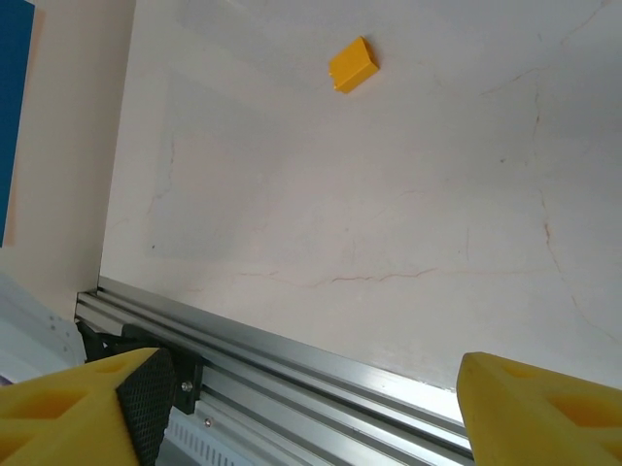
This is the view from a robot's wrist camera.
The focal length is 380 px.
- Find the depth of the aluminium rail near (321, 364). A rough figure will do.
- 35 cm
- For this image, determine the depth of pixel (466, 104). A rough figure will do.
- 28 cm
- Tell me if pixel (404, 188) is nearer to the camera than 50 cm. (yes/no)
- yes
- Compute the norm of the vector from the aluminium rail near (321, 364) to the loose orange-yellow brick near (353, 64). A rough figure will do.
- 27 cm
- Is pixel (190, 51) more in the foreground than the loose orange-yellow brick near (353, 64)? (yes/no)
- no
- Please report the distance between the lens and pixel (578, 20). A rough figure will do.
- 24 cm
